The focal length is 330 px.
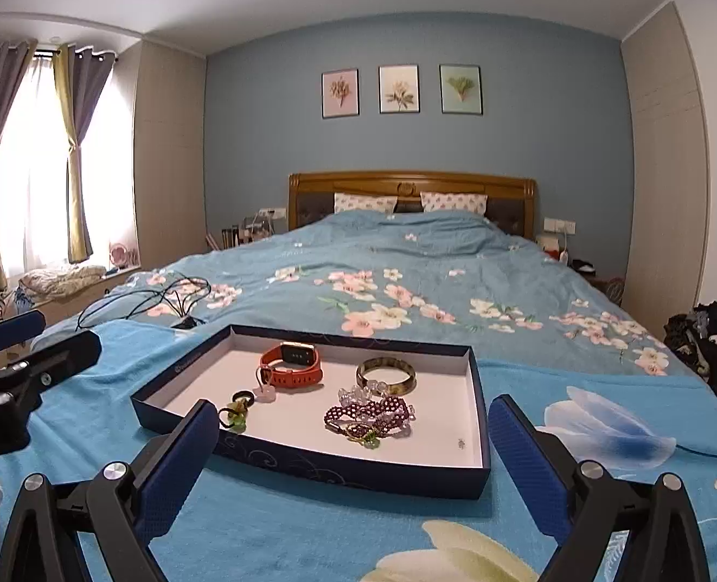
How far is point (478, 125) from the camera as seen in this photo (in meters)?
2.043

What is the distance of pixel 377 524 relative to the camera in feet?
0.562

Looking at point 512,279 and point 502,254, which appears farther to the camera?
point 502,254

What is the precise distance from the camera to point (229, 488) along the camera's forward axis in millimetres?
193

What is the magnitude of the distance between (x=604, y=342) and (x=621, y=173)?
209.9 cm

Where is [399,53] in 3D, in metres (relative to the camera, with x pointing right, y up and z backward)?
(0.318, 1.787, -2.027)

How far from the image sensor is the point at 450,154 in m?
2.159

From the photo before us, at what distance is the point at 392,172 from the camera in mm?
2253

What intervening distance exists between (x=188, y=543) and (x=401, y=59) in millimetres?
2711

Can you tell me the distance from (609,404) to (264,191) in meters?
2.756

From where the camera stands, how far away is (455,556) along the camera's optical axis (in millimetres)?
142

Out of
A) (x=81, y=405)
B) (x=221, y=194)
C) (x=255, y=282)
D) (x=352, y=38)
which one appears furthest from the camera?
(x=221, y=194)

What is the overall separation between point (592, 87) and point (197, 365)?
2.848 metres

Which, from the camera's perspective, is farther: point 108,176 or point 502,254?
point 108,176

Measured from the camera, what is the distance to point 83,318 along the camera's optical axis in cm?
74.9

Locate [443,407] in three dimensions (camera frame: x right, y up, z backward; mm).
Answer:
(80, -109, -292)

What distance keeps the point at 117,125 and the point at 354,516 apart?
9.733 ft

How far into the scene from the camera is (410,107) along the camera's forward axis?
2135mm

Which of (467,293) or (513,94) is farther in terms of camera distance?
(513,94)

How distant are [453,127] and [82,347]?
96.28 inches

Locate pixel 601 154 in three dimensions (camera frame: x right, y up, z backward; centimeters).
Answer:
(177.0, 102.4, -180.7)

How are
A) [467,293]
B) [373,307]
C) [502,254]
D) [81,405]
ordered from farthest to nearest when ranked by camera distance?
[502,254] > [467,293] > [373,307] > [81,405]

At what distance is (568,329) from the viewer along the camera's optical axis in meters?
0.675
